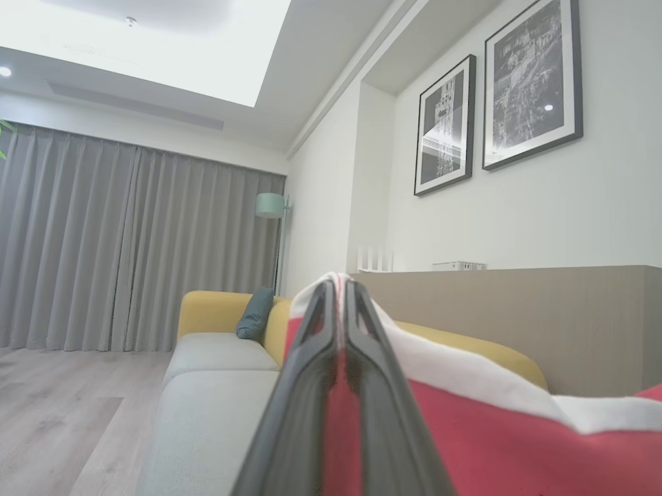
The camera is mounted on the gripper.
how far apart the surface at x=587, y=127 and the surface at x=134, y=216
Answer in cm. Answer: around 373 cm
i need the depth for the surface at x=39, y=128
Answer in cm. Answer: around 324 cm
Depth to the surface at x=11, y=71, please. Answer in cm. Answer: around 292 cm
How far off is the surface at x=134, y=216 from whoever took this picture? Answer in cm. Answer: around 348 cm
